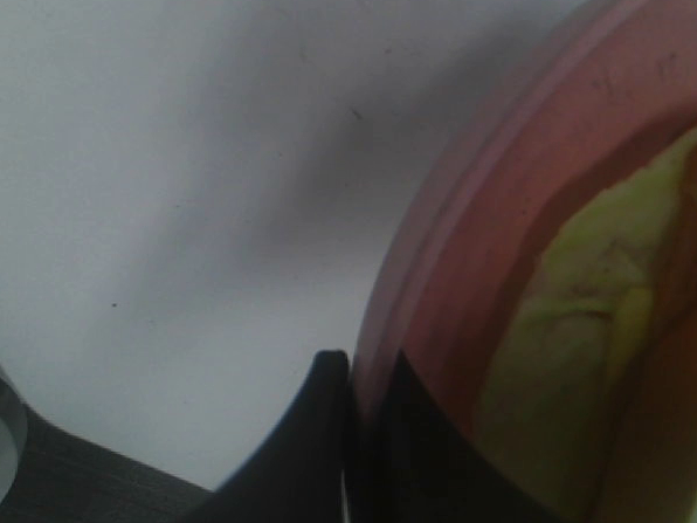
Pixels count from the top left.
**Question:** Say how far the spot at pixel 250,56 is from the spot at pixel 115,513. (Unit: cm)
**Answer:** I get 18.8 centimetres.

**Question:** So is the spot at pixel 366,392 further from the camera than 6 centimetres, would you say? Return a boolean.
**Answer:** true

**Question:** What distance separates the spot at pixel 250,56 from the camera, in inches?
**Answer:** Its depth is about 7.9 inches.

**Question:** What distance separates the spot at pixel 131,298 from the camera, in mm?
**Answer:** It's roughly 217 millimetres from the lens.

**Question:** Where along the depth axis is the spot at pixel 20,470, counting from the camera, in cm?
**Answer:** It's roughly 22.6 centimetres from the lens.

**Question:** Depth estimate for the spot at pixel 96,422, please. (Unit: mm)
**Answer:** 230 millimetres or so.

